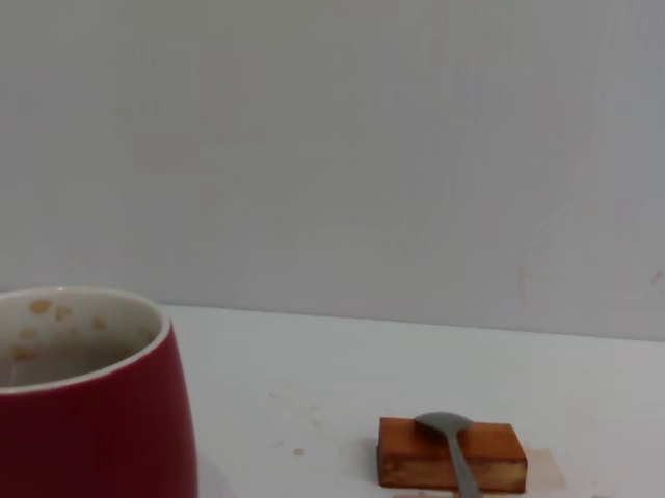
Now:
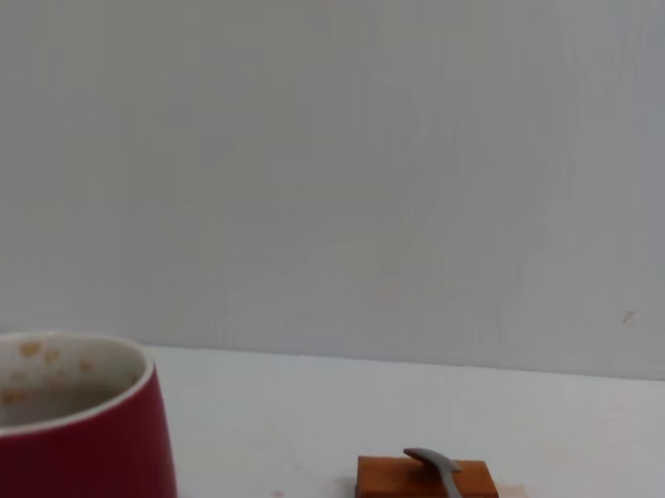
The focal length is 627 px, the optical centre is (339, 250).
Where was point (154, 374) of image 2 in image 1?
[171, 332]
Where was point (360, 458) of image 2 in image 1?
[381, 419]
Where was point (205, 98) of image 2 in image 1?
[218, 46]
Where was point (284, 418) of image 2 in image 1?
[302, 378]
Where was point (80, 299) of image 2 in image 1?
[93, 256]
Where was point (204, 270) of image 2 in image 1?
[219, 227]
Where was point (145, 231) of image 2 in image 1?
[159, 187]
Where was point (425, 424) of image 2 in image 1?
[447, 386]
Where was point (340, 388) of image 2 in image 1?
[359, 349]
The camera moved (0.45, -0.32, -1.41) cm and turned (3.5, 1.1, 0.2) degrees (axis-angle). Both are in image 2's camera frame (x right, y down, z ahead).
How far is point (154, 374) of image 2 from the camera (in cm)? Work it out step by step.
In image 1: (171, 332)
Lens distortion: small
With the camera's turn undone = (171, 332) rotated by (-3.5, -1.1, -0.2) degrees = (157, 372)
Parallax in x = 157 − 154 = 3 px, too small to triangulate
Depth ≈ 21.3 cm
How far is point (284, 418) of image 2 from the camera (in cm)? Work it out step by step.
In image 1: (302, 378)
Lens distortion: small
With the camera's turn undone = (302, 378) rotated by (-3.5, -1.1, -0.2) degrees = (290, 419)
Parallax in x = 290 − 284 = 6 px, too small to triangulate
Depth ≈ 36.7 cm
